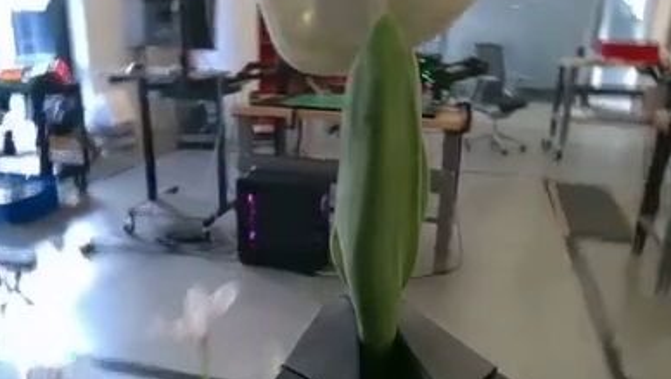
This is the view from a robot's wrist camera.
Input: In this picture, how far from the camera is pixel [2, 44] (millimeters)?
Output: Approximately 4280 mm
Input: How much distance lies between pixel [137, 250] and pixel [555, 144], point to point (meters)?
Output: Approximately 4.226 m
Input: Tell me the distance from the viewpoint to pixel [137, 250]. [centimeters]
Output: Approximately 353.9 cm
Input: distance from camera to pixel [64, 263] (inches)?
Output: Approximately 129.2 in
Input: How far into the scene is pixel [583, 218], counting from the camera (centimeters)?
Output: Approximately 446.4 cm
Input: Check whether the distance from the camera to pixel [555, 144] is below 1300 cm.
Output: Yes
